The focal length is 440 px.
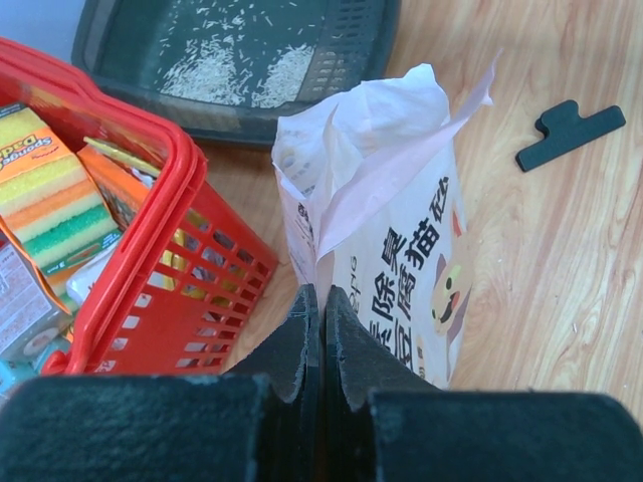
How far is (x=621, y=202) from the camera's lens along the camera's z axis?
15.26 inches

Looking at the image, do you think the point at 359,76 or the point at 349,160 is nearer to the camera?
the point at 349,160

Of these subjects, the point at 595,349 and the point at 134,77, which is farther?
the point at 134,77

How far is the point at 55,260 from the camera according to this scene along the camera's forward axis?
0.363m

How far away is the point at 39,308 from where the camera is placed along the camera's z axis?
41.0 centimetres

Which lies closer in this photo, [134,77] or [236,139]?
[236,139]

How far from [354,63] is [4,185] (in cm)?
31.5

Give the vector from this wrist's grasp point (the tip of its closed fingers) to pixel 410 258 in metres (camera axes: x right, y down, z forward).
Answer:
(0.046, -0.010, 0.080)

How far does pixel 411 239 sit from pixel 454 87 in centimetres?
29.9

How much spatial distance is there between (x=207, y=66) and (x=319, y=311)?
52.4 cm

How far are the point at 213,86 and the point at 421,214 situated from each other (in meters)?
0.408

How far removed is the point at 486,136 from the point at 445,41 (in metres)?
0.125

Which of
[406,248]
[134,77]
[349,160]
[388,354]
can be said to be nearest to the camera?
[388,354]

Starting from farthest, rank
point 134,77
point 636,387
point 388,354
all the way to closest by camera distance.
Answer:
point 134,77 > point 636,387 > point 388,354

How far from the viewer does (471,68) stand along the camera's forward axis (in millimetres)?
462

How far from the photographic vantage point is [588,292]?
1.239 feet

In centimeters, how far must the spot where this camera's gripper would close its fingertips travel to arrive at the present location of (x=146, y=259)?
13.5

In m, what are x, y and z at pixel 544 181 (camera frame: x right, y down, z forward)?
(0.213, -0.057, 0.412)

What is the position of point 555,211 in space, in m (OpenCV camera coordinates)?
(0.219, -0.028, 0.402)

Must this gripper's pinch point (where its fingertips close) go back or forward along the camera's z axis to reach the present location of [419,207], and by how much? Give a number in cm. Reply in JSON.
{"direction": "forward", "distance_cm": 8.6}

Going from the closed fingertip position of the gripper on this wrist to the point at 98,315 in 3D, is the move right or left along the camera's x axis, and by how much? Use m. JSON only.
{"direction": "left", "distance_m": 0.117}

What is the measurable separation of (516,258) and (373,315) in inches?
10.21

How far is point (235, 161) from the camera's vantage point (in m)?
0.519

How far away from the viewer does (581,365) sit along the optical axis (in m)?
0.365

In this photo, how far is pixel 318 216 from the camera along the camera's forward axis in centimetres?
17.2

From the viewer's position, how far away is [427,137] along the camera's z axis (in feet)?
0.723

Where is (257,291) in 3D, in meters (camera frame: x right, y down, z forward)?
(-0.064, 0.051, 0.439)
